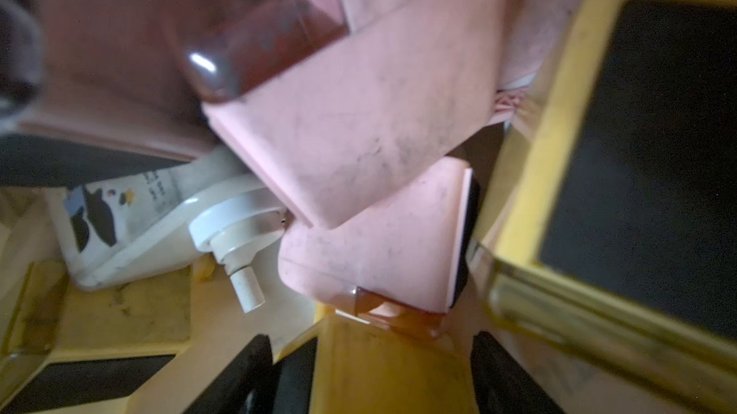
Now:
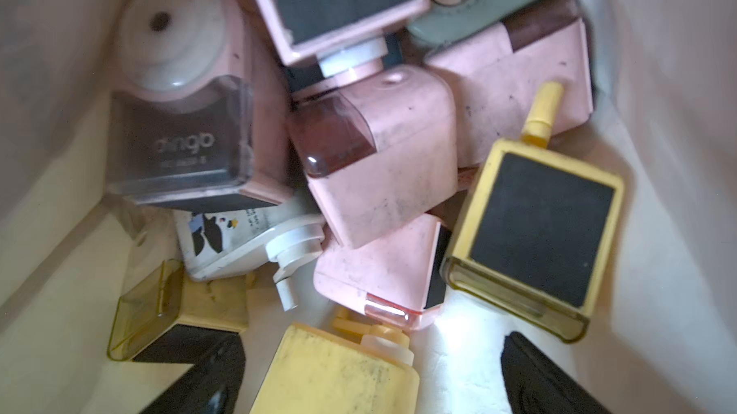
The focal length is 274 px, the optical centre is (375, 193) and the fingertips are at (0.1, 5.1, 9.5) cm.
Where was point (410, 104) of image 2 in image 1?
out of view
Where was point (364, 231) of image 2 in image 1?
[343, 199]
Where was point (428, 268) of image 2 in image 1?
[454, 244]
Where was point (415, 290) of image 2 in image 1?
[435, 279]
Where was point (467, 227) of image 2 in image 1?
[529, 188]
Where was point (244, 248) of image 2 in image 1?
[151, 235]
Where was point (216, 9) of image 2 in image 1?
out of view
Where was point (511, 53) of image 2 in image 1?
out of view
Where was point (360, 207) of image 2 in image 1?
[330, 157]
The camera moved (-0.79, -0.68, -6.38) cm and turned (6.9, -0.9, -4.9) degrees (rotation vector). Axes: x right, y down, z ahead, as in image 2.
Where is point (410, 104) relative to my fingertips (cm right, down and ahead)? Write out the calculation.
In image 1: out of view, so can't triangulate
Estimated depth ≈ 13.1 cm
Right of the camera ≈ 1.7 cm
Down from the camera ≈ -4.0 cm
Offset = (right, down, depth) - fingertips = (1.7, -4.0, 13.1) - (0.1, 5.1, 9.5) = (1.6, -9.1, 3.6) cm
Between the fingers? no
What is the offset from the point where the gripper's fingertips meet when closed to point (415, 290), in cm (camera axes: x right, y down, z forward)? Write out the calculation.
In image 1: (435, 279)
Lens distortion: small, but non-square pixels can throw off triangulation
Estimated depth ≈ 15.9 cm
Right of the camera ≈ 2.4 cm
Down from the camera ≈ 5.2 cm
Offset = (right, down, depth) - fingertips = (2.4, 5.2, 15.9) - (0.1, 5.1, 9.5) = (2.3, 0.1, 6.4) cm
Between the fingers? no
